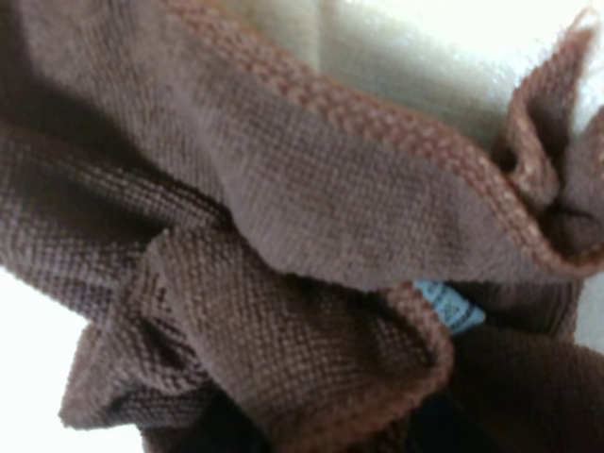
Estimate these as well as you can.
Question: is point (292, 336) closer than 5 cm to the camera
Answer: no

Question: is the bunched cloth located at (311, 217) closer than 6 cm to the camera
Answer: no

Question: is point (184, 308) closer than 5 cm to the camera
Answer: no

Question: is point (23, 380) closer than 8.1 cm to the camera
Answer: no

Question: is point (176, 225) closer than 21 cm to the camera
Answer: yes

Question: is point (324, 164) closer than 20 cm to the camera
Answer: yes

